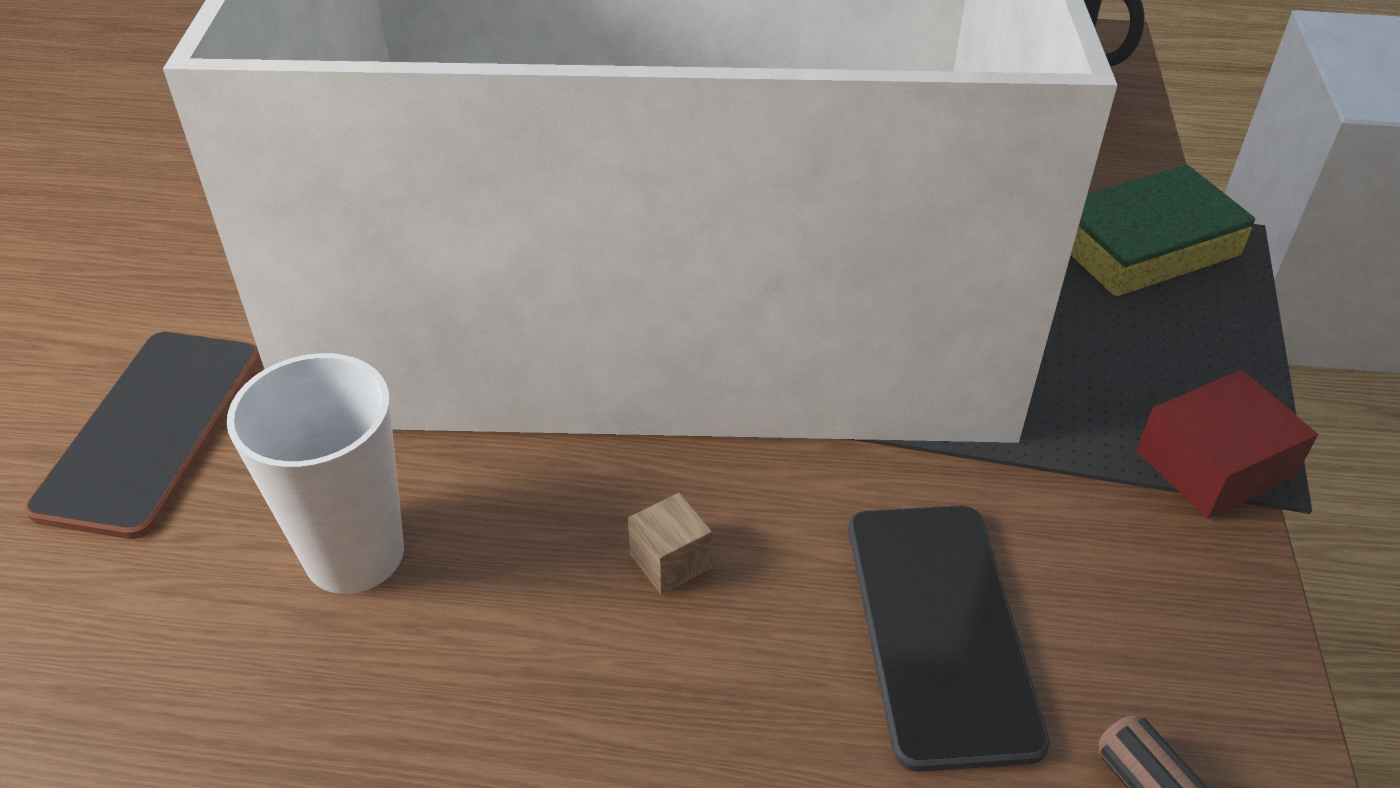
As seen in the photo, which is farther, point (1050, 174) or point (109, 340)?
point (109, 340)

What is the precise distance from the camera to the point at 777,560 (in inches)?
24.45

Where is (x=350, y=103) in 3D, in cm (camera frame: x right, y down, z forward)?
(-15.0, -12.5, 53.3)

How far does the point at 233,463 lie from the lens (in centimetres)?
66.5

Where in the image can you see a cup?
(334, 490)

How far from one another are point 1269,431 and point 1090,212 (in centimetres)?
19.5

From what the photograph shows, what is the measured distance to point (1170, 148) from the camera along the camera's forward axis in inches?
34.56

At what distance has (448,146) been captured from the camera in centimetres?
54.8

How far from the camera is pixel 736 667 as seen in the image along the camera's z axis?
0.577 metres

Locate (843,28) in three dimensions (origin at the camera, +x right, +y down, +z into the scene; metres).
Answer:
(0.095, -0.241, 0.821)

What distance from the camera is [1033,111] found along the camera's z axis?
1.733ft

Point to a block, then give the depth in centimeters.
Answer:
(1225,443), 62.9 centimeters

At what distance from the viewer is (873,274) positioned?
593 mm

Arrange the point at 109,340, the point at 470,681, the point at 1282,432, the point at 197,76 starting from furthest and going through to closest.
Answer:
1. the point at 109,340
2. the point at 1282,432
3. the point at 470,681
4. the point at 197,76

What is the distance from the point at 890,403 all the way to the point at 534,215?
21.3 cm

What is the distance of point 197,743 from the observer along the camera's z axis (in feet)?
1.800

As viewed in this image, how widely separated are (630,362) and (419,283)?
0.113 metres

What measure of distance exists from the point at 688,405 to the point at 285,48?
11.01 inches

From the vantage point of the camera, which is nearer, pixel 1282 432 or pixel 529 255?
pixel 529 255
